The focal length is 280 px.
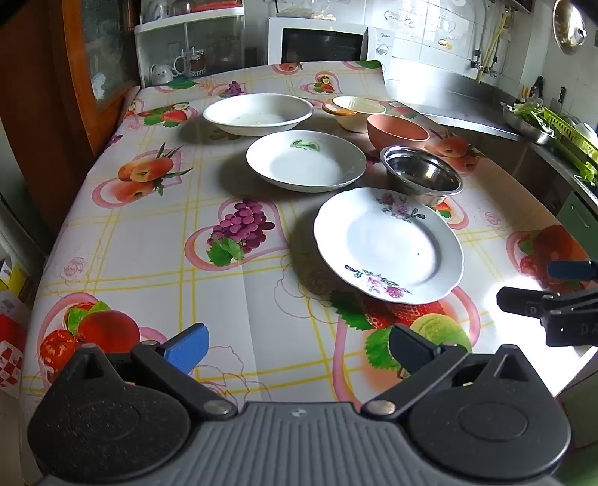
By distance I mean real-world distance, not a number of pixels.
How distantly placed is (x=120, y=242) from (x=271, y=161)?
24.7 cm

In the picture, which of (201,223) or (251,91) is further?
(251,91)

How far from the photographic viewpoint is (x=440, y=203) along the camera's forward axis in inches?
13.82

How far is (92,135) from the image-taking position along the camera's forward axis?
46.7 cm

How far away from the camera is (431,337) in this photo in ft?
0.773

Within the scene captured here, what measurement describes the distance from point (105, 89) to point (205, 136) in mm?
499

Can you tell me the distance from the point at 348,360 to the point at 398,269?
0.373 ft

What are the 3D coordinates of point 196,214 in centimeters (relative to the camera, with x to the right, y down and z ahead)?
(-13.0, -5.7, 33.2)

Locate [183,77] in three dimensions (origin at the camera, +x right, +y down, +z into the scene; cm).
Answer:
(-40.3, -63.2, 75.3)

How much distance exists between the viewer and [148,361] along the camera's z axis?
2.99 inches

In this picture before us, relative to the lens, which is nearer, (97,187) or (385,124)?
(97,187)

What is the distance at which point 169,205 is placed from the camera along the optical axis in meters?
0.343

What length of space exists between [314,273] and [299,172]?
0.185 metres

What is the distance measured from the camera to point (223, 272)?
0.905ft

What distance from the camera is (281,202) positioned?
0.349 m

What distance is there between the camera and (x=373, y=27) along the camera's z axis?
2.093 feet

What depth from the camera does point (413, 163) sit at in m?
0.397

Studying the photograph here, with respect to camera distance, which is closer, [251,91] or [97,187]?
[97,187]

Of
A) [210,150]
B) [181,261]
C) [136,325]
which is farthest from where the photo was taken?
[210,150]

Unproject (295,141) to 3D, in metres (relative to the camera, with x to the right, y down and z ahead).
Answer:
(-0.007, -0.197, 0.438)

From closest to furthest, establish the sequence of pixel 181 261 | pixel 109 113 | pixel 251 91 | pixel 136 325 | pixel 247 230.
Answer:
pixel 136 325 < pixel 181 261 < pixel 247 230 < pixel 109 113 < pixel 251 91

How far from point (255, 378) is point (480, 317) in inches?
9.38

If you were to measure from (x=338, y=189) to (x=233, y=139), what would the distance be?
0.774ft
